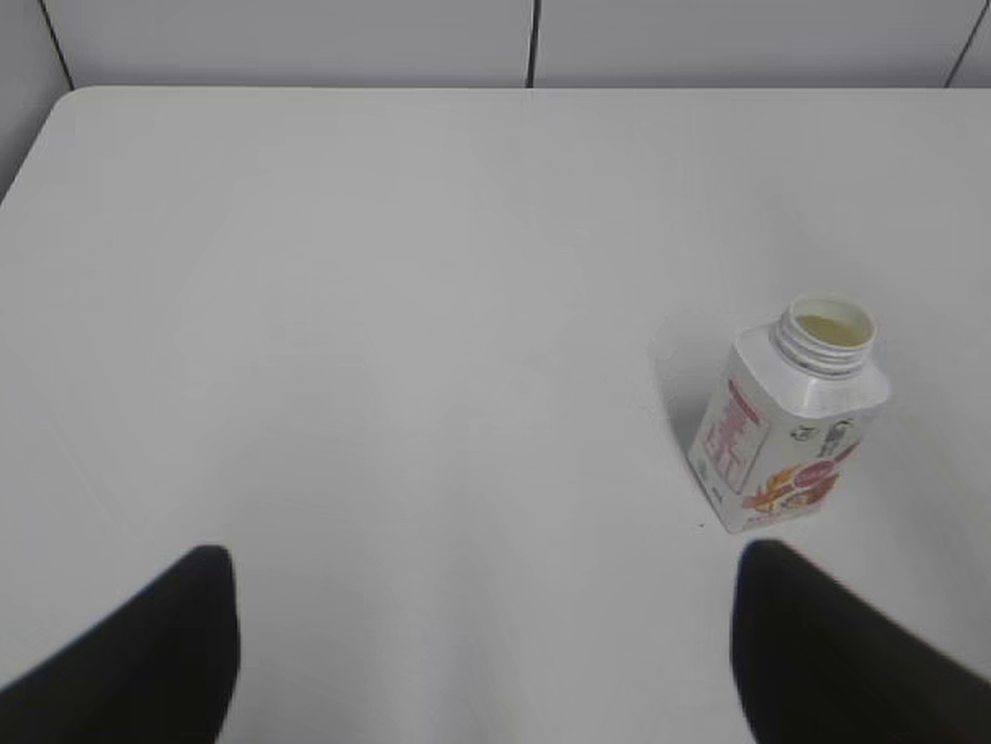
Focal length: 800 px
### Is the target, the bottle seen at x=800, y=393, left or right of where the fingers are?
I'm going with right.

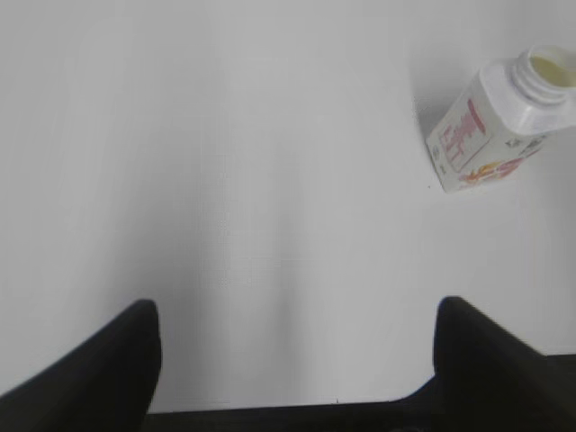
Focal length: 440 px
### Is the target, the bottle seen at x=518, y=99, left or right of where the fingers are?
I'm going with right.

